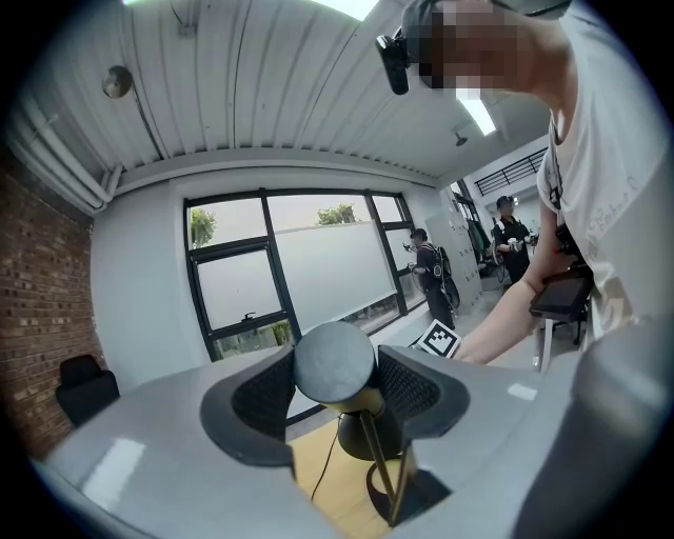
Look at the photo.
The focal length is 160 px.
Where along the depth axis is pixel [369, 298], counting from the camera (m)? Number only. 2.251
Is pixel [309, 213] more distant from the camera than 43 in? Yes.
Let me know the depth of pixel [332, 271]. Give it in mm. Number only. 2045
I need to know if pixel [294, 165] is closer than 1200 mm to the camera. No.
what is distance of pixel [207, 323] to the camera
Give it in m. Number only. 1.283
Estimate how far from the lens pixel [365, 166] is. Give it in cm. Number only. 210.2
